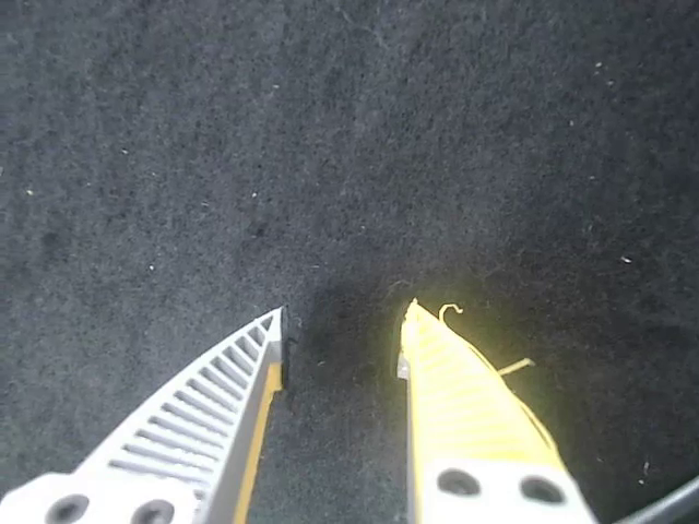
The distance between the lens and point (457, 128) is 0.122 m.
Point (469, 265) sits 0.125 m from the camera.
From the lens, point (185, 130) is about 0.129 m away.
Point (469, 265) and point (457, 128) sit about 0.034 m from each other.
